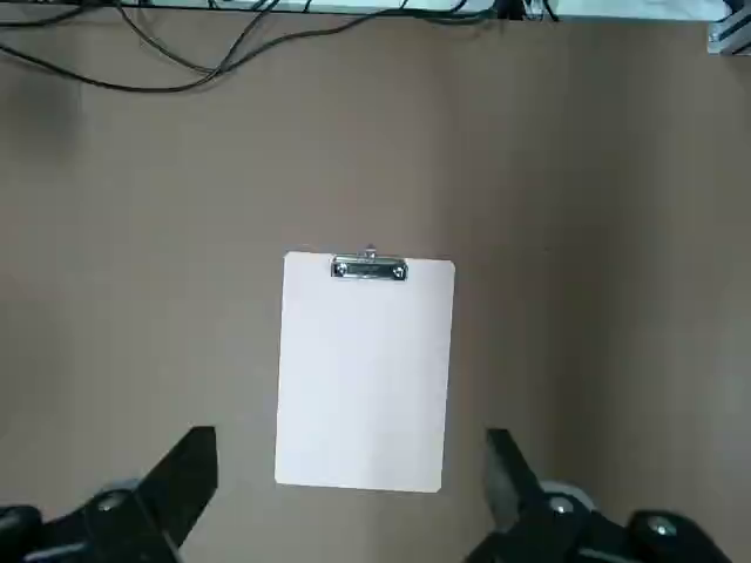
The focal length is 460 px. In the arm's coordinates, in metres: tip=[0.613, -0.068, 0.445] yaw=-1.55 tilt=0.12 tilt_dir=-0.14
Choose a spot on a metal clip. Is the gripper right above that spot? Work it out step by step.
Metal clip: pixel (364, 264)
Spot straight below the gripper: (370, 324)
Offset right in the picture ≈ -0.007 m
Offset up in the picture ≈ 0.079 m
Picture right, in the arm's axes = (cos(yaw), sin(yaw)) = (cos(-1.55), sin(-1.55)) = (0.021, -1.000)
Picture up, in the arm's axes = (-sin(yaw), cos(yaw)) = (1.000, 0.021)
Move = offset right × picture right + offset up × picture up = -0.007 × (0.021, -1.000) + 0.079 × (1.000, 0.021) = (0.079, 0.009) m
New position = tip + move = (0.613, -0.068) + (0.079, 0.009) = (0.692, -0.059) m
Length of the move = √(0.079² + 0.009²) = 0.080 m
Lined up (within 0.02 m)? 0.080 ≥ 0.02, so no
